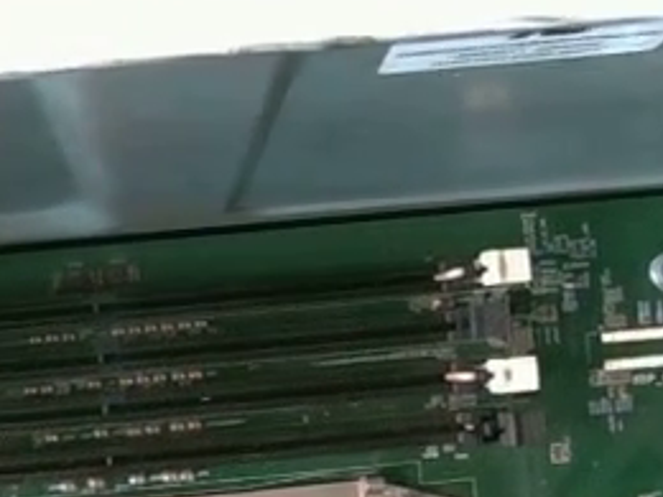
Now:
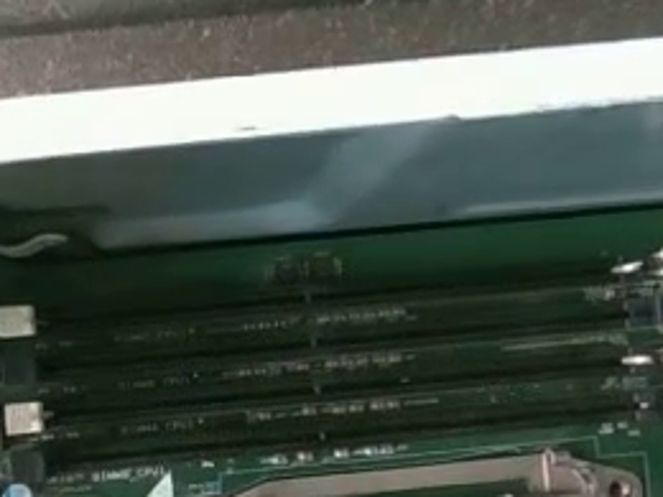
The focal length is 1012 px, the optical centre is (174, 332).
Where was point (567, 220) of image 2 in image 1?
[388, 222]
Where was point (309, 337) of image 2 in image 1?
[97, 352]
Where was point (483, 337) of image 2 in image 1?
[292, 352]
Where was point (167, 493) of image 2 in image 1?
out of view
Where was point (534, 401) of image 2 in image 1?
[348, 422]
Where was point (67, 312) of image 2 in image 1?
out of view
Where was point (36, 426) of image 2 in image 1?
out of view
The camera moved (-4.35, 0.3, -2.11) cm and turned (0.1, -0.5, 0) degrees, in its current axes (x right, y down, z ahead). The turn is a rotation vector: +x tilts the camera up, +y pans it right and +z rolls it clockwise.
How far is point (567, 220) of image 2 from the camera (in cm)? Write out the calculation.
Same point in image 1: (388, 222)
Lens distortion: small
Corrected for the turn = (388, 222) rotated by (-0.1, 0.5, 0) degrees = (397, 224)
Parallax in x = 397 - 567 = -170 px
Pixels from centre = 397 - 174 = 223 px
Depth = (focal length * move right - pixels from centre * move ahead) / parallax = (1012 * (-4.35) - 223 * (-2.11)) / (-170) = (-4402.2 - (-470.53)) / (-170) = -3931.67 / (-170) = 23.1 cm
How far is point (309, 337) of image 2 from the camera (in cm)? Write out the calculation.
Same point in image 1: (97, 352)
Lens distortion: small
Corrected for the turn = (97, 352) rotated by (-0.1, 0.5, 0) degrees = (106, 354)
Parallax in x = 106 - 309 = -203 px
Pixels from centre = 106 - 174 = -68 px
Depth = (focal length * move right - pixels from centre * move ahead) / parallax = (1012 * (-4.35) - (-68) * (-2.11)) / (-203) = (-4402.2 - 143.48) / (-203) = -4545.68 / (-203) = 22.4 cm
